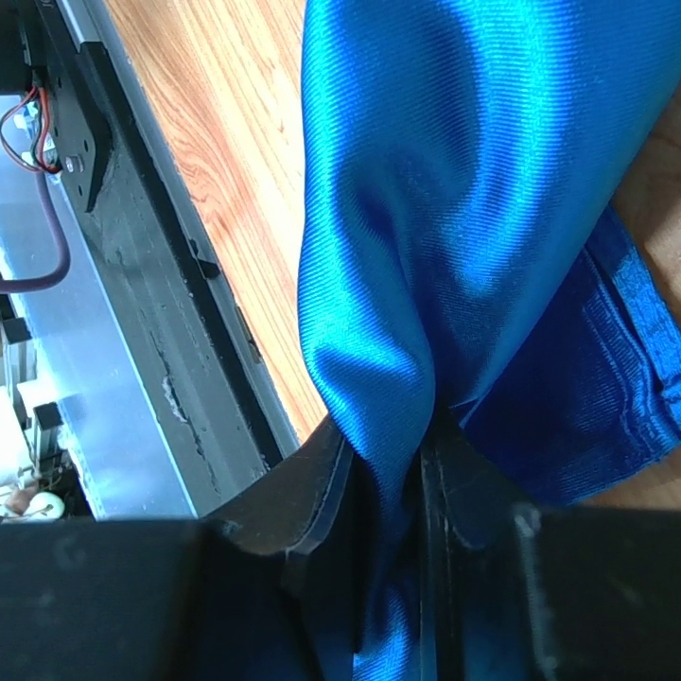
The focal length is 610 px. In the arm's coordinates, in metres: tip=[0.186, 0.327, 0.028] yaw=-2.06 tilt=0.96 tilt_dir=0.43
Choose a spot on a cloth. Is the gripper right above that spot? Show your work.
Cloth: at (482, 308)
Where the gripper would land: (436, 388)
Offset right in the picture ≈ 0.034 m
Offset up in the picture ≈ 0.035 m
Picture right, in the arm's axes = (cos(yaw), sin(yaw)) = (cos(-2.06), sin(-2.06)) = (-0.470, -0.883)
Picture up, in the arm's axes = (-sin(yaw), cos(yaw)) = (0.883, -0.470)
Move = offset right × picture right + offset up × picture up = 0.034 × (-0.470, -0.883) + 0.035 × (0.883, -0.470) = (0.015, -0.046) m
Target = tip + move = (0.186, 0.327) + (0.015, -0.046) = (0.201, 0.281) m
Length of the move = √(0.015² + (-0.046)²) = 0.048 m
Lined up (within 0.02 m)? 0.048 ≥ 0.02, so no
